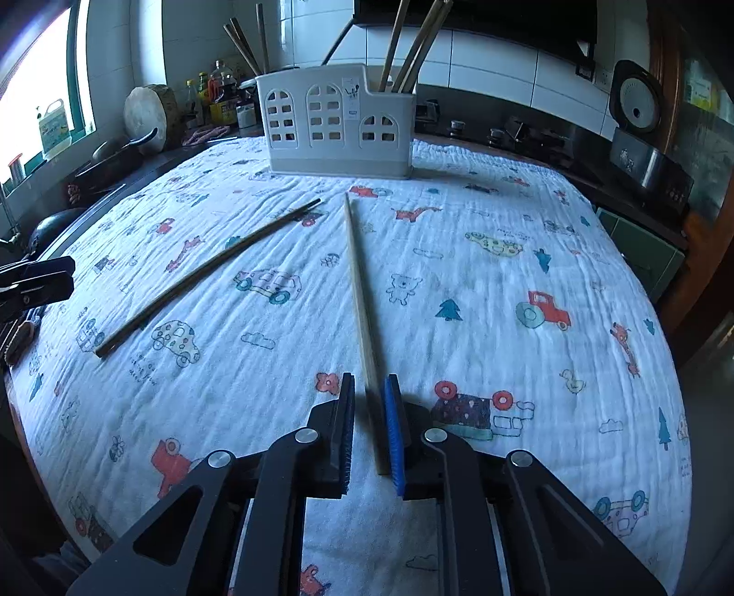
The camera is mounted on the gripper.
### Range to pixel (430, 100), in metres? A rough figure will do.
The distance from the camera to pixel (430, 100) is 0.73 metres.

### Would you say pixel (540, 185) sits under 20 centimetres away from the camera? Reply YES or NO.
NO.

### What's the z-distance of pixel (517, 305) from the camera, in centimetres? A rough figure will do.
Pixel (517, 305) has a depth from the camera of 17 centimetres.

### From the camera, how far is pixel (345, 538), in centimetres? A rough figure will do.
Looking through the camera, pixel (345, 538) is about 8 centimetres away.

